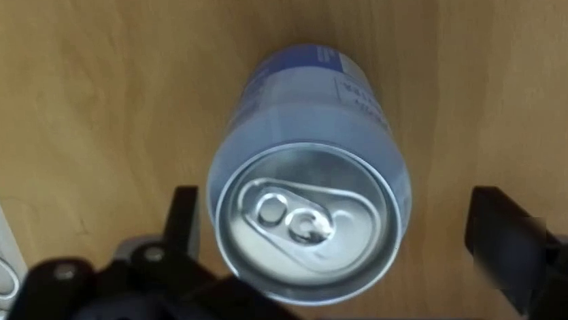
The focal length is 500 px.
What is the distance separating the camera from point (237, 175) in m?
0.154

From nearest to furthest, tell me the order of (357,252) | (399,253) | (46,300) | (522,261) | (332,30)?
1. (46,300)
2. (522,261)
3. (357,252)
4. (332,30)
5. (399,253)

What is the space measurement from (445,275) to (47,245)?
9.33 inches

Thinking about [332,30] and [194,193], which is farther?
[332,30]

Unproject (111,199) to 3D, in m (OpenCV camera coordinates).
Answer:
(-0.099, 0.023, 0.279)

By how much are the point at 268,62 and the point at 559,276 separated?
6.13 inches

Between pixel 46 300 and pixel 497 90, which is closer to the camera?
pixel 46 300

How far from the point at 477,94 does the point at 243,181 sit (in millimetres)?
155

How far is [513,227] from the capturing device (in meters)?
0.139

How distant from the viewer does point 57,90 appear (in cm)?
24.8

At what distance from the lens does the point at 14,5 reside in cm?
23.0

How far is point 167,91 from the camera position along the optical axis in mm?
255

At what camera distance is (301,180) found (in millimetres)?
156

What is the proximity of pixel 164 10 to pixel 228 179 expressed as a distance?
122 mm

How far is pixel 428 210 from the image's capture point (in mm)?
291

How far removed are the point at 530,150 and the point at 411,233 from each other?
77 millimetres

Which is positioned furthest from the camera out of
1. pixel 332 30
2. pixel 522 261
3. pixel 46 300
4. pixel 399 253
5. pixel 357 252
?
pixel 399 253

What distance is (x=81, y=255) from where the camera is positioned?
0.955 ft

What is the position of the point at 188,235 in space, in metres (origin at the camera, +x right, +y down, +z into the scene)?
(-0.025, 0.019, 0.126)

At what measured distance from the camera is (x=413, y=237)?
29.9 centimetres

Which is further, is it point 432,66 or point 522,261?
point 432,66

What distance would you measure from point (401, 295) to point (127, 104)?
0.653ft

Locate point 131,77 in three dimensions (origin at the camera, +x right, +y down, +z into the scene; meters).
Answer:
(-0.079, -0.042, 0.250)
